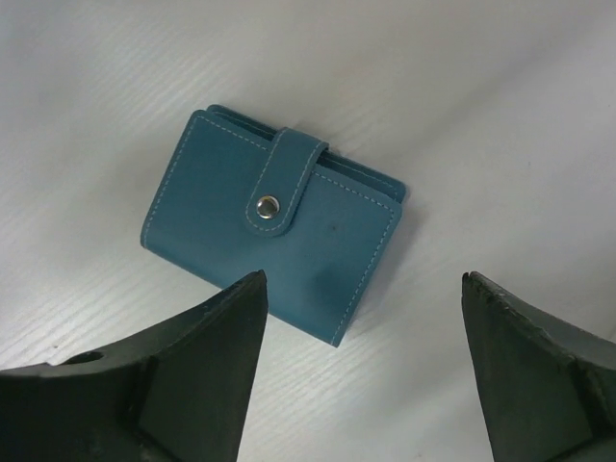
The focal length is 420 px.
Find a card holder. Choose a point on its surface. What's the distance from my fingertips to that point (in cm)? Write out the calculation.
Where the fingertips would meet: at (363, 279), depth ≈ 15.0 cm
Card holder: at (271, 206), depth ≈ 17.5 cm
Ahead = object depth - fingertip depth = 17.5 - 15.0 = 2.5 cm
Right of the fingertips ≈ -3.9 cm
Down from the fingertips ≈ -2.8 cm
Straight-line distance = sqrt(ahead^2 + right^2 + down^2) = sqrt(2.5^2 + (-3.9)^2 + (-2.8)^2) = 5.4 cm
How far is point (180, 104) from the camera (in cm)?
20.5
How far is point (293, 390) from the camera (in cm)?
20.5
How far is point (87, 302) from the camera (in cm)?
22.1
